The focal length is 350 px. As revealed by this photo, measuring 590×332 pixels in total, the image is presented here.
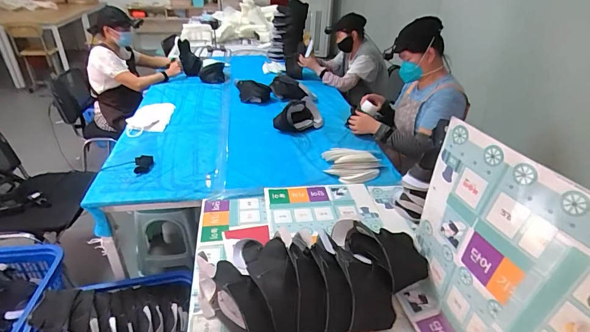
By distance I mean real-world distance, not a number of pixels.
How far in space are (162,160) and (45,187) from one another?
79.9 centimetres

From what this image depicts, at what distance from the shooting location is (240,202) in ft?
4.120

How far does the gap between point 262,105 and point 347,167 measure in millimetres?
759

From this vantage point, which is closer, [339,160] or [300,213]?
[300,213]

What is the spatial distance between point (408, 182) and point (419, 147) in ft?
1.495

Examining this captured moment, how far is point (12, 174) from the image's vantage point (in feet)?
5.829

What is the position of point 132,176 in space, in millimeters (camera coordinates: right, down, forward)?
(-637, 39, 1375)

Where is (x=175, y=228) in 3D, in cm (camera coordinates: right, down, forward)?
(-75.9, 39.8, 223.4)

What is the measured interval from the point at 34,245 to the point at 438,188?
1708 millimetres

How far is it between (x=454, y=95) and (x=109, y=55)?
80.76 inches

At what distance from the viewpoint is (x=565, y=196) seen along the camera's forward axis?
1.844ft

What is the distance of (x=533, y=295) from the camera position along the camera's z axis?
0.611 m

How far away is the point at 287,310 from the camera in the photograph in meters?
0.748

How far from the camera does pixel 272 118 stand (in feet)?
5.952

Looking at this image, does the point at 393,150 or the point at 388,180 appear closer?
the point at 388,180

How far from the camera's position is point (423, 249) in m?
0.899

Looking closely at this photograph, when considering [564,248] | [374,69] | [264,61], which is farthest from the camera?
[264,61]

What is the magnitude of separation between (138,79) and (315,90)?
113.9cm

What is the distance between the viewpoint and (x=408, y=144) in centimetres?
166.4

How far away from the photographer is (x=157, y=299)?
1.306 m

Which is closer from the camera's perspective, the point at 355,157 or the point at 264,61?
the point at 355,157

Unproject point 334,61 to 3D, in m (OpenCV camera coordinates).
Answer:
(0.308, -0.815, 2.752)

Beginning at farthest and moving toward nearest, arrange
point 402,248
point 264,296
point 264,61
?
point 264,61
point 402,248
point 264,296
